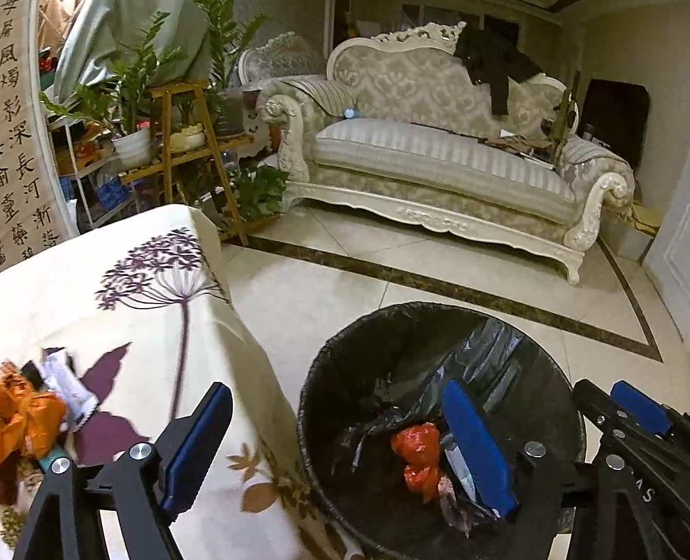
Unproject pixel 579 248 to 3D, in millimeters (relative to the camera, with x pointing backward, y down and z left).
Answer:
(-1205, -176, -1130)

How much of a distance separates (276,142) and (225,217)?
4.766 feet

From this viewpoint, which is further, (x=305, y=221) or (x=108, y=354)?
(x=305, y=221)

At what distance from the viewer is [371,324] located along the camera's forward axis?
32.1 cm

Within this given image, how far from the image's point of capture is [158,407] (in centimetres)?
14.7

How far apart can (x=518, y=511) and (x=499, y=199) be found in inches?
54.62

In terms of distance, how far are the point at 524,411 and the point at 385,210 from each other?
4.215 ft

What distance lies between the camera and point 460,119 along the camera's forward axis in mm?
1590

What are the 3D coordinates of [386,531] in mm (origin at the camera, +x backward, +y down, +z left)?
(-177, 185, -32)

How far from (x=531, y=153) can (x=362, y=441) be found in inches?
58.23

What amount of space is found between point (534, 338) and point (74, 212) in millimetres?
1717

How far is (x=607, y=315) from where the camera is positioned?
1.152m

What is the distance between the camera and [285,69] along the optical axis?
2.611m

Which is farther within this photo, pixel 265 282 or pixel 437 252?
pixel 437 252

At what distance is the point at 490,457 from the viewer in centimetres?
7.1

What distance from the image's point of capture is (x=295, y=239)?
1.432 m

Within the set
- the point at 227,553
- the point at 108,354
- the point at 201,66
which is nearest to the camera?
the point at 227,553

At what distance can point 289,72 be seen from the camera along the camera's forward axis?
2.662 meters

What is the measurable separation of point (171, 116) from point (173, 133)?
68 millimetres

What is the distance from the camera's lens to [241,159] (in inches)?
87.68

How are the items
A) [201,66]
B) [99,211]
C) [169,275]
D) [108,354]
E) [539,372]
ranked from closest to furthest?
[108,354], [169,275], [539,372], [99,211], [201,66]

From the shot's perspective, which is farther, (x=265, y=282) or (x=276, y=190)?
(x=276, y=190)

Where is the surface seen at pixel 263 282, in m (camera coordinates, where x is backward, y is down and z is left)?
(-1.190, 0.009, 0.316)
